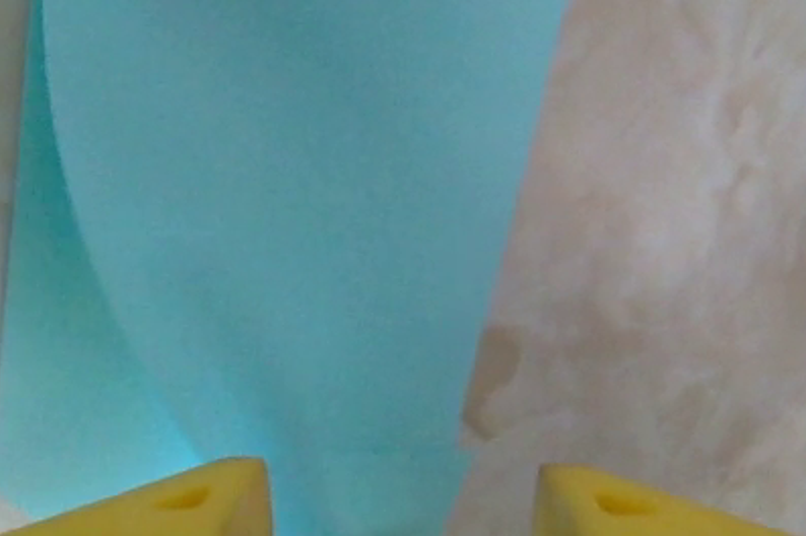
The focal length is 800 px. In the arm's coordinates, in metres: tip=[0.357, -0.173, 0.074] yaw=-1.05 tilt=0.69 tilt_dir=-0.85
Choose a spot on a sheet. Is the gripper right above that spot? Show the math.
Sheet: pixel (271, 224)
Going straight down, the gripper lands at: (189, 325)
Gap right in the image: about 0.017 m
Gap up in the image: about 0.015 m
Image right, in the arm's axes = (cos(yaw), sin(yaw)) = (cos(-1.05), sin(-1.05)) = (0.498, -0.867)
Image up, in the arm's axes = (-sin(yaw), cos(yaw)) = (0.867, 0.498)
Move = gap right * image right + gap up * image up = 0.017 * (0.498, -0.867) + 0.015 * (0.867, 0.498) = (0.021, -0.007) m
Goal = tip + move = (0.357, -0.173) + (0.021, -0.007) = (0.378, -0.180) m
Length of the move = sqrt(0.021^2 + (-0.007)^2) = 0.022 m
Lined up (within 0.02 m)? 0.022 >= 0.02, so no
